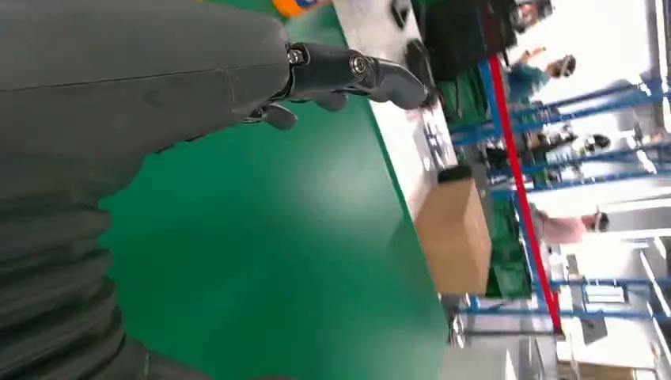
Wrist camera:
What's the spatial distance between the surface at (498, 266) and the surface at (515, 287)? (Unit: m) ~0.202 m
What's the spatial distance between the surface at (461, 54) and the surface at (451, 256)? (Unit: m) ~1.292 m
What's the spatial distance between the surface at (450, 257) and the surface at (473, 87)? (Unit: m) ~1.599 m
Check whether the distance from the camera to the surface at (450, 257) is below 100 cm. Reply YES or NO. YES.
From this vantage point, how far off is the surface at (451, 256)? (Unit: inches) Estimated at 30.5 in.
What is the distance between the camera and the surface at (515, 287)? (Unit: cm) Somewhere near 252.5 cm.
